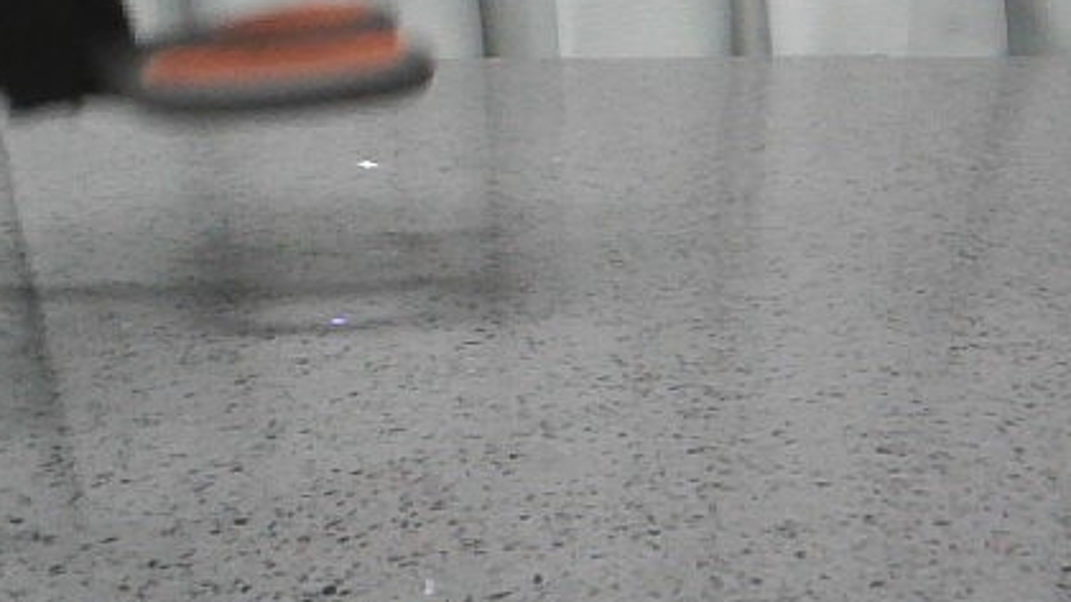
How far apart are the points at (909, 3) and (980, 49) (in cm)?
4.7
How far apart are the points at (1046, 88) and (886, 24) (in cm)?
11.5
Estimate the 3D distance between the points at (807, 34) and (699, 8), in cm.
5.9
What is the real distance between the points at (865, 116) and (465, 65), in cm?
21.9
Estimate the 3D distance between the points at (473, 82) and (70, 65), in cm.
36.3
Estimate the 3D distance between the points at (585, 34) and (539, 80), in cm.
5.9
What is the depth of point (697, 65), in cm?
68.1
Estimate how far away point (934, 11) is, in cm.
65.9
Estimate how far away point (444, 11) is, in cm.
66.3
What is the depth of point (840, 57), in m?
0.68
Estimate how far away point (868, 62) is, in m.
0.68
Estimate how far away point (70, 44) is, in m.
0.33
